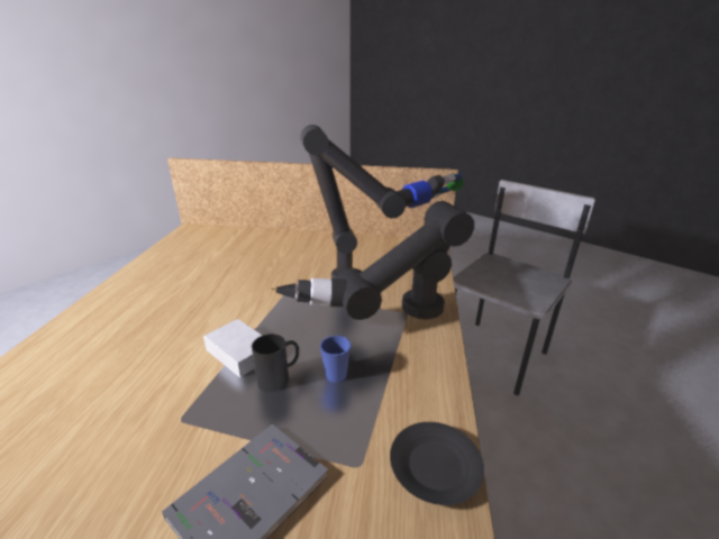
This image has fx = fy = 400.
### From this vantage point, how far off is the book @ (248, 491) in mm? No need to be exact. Digits only.
702

### How far off is the box @ (233, 346) from the cup @ (335, 362) in mm? No need to be exact. Digits only.
274

### Taking 1700 millimetres as the threshold, is the mug @ (272, 364) beyond it from the camera?
No.

### Is the separation between the box @ (233, 346) and the camera under 2000 millimetres?
Yes.

### What is the distance between the camera and the cup @ (335, 362) in mm? No need to be exact. Digits only.
923

### So how far is the mug @ (272, 364) from the book @ (248, 491) in mm? No need to be exact. Digits only.
262

### From the camera, how far is the spot at (321, 289) in mm? No need to be exact. Digits only.
1016

### Which lies at a shorter distance from the camera: the spot at (309, 300) or the spot at (124, 307)?
spot at (309, 300)

